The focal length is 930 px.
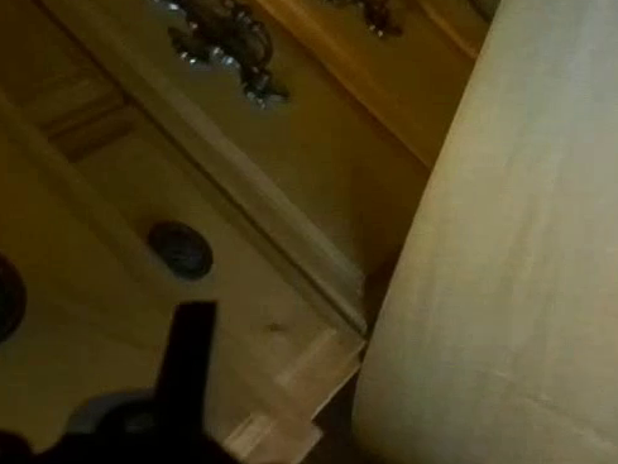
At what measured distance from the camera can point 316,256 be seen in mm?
461

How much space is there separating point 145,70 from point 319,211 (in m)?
0.116

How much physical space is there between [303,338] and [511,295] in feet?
0.310

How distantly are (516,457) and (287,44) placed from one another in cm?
27.0

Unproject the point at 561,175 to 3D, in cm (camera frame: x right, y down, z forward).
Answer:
(10.2, -2.3, 37.8)

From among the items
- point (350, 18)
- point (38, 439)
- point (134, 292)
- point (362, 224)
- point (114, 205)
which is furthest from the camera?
point (350, 18)

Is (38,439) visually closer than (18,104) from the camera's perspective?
Yes

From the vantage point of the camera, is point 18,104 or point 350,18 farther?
point 350,18

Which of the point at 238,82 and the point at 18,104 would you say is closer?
the point at 18,104

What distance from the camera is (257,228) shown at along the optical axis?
1.499 ft

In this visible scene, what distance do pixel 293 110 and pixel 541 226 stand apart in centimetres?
17.8

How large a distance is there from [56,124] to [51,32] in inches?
2.51

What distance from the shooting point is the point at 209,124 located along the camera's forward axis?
476 millimetres

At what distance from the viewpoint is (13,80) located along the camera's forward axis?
0.431 m

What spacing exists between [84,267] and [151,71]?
253 mm

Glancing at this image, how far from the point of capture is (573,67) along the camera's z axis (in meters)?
0.360

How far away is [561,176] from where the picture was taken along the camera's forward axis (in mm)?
378

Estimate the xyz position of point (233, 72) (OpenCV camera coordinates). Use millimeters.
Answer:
(-42, -88, 511)

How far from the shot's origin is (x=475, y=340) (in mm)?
428

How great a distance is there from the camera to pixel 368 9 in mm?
625

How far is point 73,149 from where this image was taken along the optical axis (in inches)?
16.74

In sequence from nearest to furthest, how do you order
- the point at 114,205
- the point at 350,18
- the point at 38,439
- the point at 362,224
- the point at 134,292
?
1. the point at 38,439
2. the point at 134,292
3. the point at 114,205
4. the point at 362,224
5. the point at 350,18

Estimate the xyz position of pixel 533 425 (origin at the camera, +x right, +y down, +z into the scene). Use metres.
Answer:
(0.103, 0.089, 0.433)
